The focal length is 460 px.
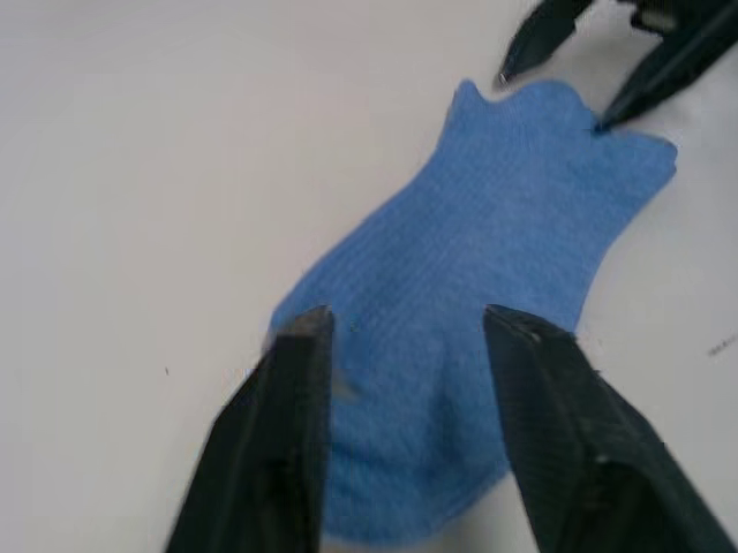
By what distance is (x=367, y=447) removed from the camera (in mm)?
112

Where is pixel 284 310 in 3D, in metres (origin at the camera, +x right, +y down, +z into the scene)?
(-0.025, 0.011, 0.136)

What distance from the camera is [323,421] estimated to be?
0.080 meters

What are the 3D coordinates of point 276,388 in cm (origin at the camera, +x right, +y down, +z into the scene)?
(-1.4, 1.7, 6.8)

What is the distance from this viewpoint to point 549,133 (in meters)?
0.196

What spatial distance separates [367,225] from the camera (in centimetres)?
15.8

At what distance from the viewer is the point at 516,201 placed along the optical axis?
0.169 meters

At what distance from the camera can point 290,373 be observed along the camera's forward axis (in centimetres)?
7.1

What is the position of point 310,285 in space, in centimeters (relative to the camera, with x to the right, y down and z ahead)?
(-1.7, 0.3, 14.0)

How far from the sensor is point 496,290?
143 mm

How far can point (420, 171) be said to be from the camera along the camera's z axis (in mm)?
180

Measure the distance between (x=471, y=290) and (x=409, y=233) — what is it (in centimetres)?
3.0

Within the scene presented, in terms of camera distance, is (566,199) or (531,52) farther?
(531,52)

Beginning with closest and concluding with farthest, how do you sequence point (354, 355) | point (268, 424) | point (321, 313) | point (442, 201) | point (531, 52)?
point (268, 424) → point (321, 313) → point (354, 355) → point (442, 201) → point (531, 52)

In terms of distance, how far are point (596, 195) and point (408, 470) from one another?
12.8cm

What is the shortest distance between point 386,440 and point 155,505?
0.060 meters

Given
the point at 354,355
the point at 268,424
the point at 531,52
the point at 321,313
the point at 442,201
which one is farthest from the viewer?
the point at 531,52

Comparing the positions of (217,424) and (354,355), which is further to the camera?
(354,355)

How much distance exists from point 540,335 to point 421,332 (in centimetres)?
5.8

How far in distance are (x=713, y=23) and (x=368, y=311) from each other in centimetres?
17.4

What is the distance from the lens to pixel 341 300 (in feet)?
0.451

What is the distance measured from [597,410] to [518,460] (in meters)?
0.021

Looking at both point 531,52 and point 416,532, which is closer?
point 416,532
